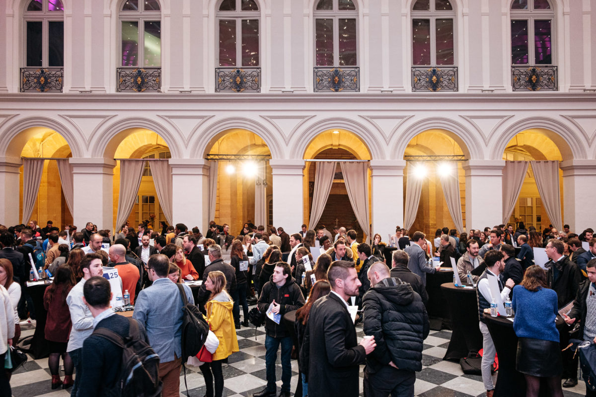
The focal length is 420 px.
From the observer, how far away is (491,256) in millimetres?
4457

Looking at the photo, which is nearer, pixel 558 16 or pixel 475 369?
pixel 475 369

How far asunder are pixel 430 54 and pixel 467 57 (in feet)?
3.32

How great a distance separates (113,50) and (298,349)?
11.1m

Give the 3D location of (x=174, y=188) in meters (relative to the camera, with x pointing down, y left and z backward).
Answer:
(-0.28, 3.53, -11.90)

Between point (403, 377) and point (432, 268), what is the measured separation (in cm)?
368

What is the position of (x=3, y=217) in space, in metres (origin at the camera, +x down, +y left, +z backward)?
(0.54, 8.29, -11.70)

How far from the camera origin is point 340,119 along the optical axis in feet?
39.0

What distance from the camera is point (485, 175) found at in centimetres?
1177

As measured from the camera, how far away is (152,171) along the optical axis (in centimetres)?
1225

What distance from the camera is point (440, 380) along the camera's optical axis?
4855mm

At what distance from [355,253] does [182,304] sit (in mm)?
4630

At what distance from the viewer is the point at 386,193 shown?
1184 centimetres

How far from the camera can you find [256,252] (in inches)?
313

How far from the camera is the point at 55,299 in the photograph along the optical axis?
4.59 m

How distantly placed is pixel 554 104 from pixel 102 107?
12823 mm

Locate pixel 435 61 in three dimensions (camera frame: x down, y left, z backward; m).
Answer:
(-4.01, -4.04, -12.17)

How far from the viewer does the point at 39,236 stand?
35.6 ft

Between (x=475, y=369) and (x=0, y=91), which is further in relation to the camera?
(x=0, y=91)

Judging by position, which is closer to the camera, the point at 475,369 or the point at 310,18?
the point at 475,369

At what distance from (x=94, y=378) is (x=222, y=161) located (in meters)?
11.9
